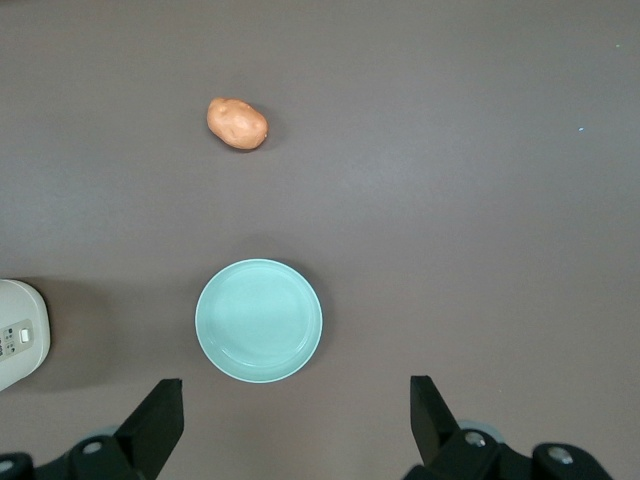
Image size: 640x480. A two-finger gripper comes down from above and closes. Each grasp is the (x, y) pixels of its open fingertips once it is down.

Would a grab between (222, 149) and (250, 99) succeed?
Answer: Yes

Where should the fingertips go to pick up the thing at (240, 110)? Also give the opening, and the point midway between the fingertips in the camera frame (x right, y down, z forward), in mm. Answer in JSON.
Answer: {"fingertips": [[223, 149], [252, 101]], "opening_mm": 84, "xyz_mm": [-130, -174, 578]}

